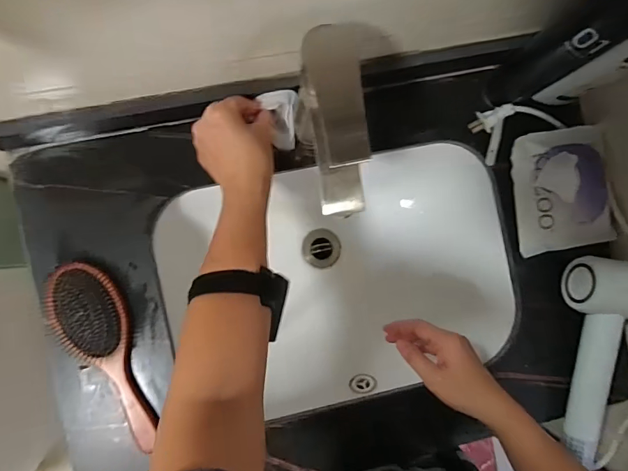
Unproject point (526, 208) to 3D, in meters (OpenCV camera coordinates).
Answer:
(0.260, -0.031, 0.511)

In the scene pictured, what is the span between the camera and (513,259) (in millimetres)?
536

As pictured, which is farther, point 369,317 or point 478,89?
point 369,317

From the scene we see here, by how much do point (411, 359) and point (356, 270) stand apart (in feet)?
0.69

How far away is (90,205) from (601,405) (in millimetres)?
647

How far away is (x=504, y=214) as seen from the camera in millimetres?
535

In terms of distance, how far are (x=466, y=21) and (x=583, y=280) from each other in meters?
0.34

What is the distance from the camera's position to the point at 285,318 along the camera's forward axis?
657 mm

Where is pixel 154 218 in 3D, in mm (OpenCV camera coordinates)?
(-189, -20, 493)

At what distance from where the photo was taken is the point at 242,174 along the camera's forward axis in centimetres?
40.4

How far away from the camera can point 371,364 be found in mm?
625

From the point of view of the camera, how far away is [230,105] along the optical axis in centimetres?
42.0

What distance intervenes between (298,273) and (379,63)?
1.079 ft

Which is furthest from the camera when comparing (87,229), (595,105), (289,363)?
(289,363)

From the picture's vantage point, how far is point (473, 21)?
1.660 ft

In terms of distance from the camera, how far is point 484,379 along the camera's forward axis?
0.43 m

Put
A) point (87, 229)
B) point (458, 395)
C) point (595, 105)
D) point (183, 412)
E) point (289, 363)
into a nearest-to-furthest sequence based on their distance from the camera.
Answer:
1. point (183, 412)
2. point (458, 395)
3. point (87, 229)
4. point (595, 105)
5. point (289, 363)

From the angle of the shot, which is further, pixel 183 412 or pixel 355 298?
pixel 355 298

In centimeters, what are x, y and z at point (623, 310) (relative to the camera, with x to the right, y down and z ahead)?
(35.6, 8.7, 47.7)

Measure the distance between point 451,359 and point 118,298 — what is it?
1.231 feet

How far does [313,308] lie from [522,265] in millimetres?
307

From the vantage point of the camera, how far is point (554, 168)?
49.0 cm

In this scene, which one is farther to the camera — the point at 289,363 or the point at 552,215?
the point at 289,363
